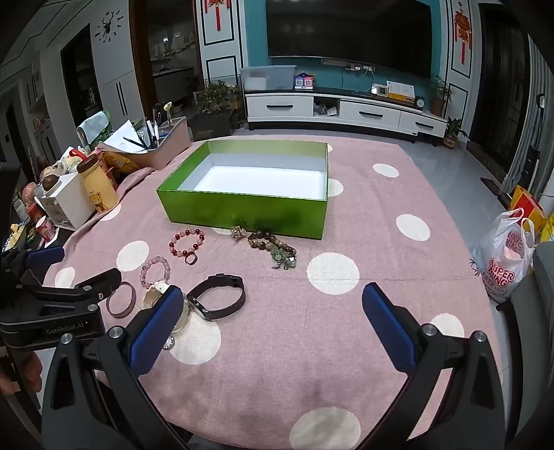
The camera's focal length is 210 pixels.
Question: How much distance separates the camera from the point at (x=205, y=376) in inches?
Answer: roughly 7.2in

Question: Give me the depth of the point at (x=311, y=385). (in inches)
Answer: roughly 6.9in

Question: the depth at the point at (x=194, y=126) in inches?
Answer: roughly 67.1in

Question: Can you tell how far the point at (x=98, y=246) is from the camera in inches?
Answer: roughly 12.9in

